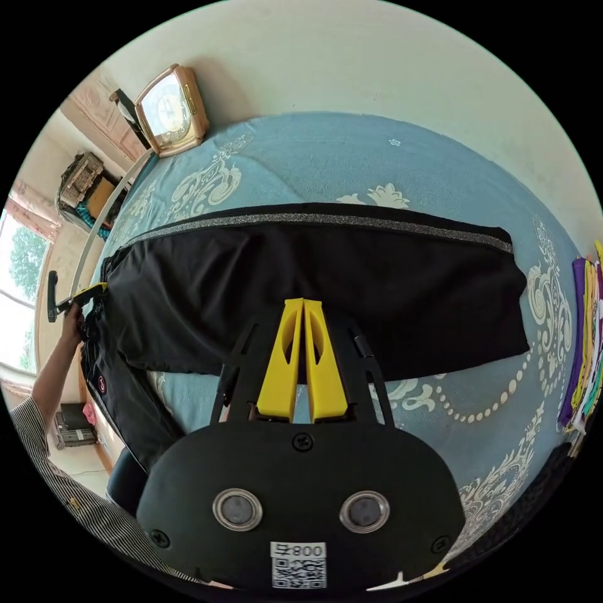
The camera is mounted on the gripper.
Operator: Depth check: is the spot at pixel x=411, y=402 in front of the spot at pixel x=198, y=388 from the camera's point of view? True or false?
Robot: true
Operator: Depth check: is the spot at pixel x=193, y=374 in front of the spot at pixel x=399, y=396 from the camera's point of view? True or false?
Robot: false
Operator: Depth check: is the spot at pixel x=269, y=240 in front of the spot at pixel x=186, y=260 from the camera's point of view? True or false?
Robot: true
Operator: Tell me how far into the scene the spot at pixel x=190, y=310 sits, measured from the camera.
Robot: roughly 237 millimeters
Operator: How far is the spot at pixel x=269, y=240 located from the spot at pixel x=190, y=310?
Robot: roughly 156 millimeters
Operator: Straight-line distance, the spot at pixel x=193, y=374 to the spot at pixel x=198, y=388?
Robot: roughly 23 millimeters
